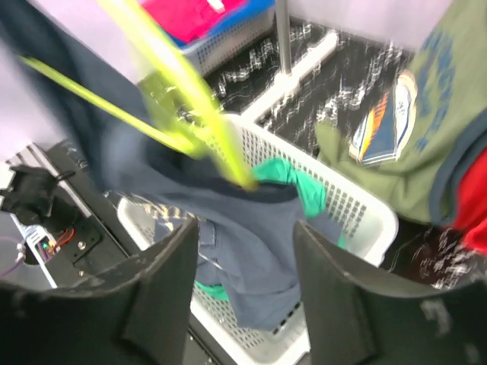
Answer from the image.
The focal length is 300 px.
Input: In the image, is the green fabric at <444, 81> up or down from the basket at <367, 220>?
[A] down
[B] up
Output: B
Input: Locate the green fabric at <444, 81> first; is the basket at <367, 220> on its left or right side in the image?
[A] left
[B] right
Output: A
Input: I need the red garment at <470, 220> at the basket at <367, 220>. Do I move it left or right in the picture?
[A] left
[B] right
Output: A
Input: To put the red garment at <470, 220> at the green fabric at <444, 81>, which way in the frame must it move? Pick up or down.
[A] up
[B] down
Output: A
